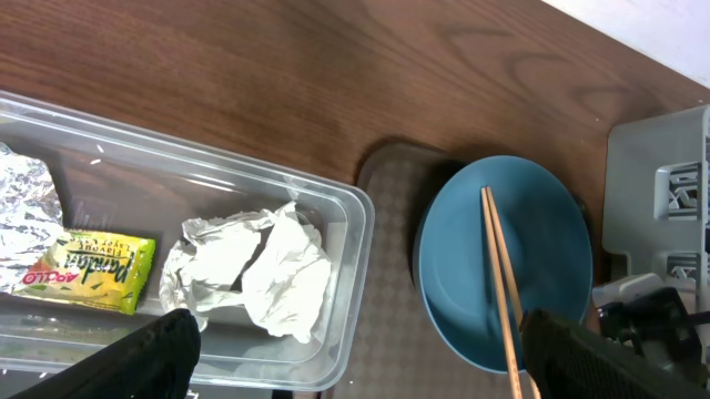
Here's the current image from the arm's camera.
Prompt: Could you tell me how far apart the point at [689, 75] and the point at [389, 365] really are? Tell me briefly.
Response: Roughly 62.0 centimetres.

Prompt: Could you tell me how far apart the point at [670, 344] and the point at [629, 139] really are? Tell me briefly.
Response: Roughly 31.7 centimetres.

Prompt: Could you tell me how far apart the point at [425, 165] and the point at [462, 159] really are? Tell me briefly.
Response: Roughly 4.8 centimetres.

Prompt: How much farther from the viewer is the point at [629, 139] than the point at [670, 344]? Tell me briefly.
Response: Estimated 22.7 centimetres.

